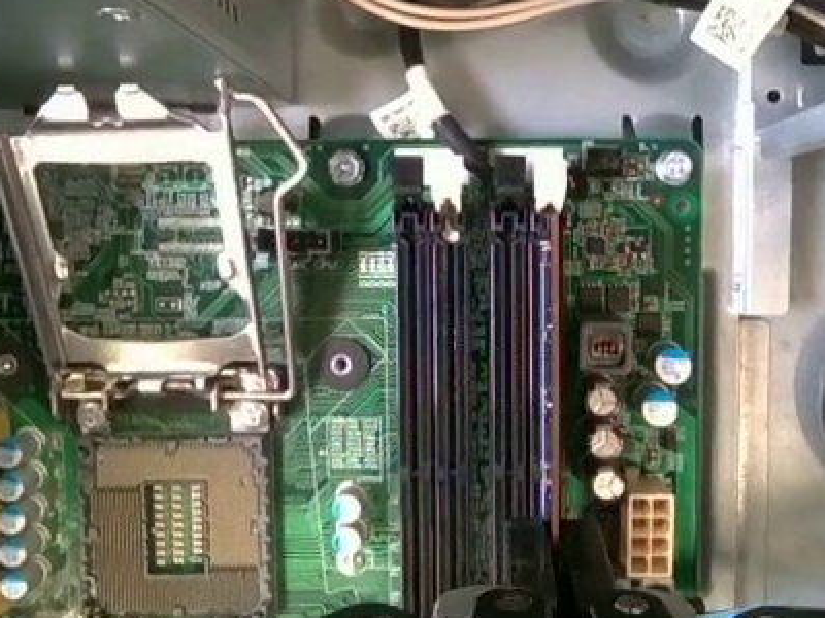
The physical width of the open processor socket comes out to 4.0cm.
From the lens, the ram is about 16.7cm away.
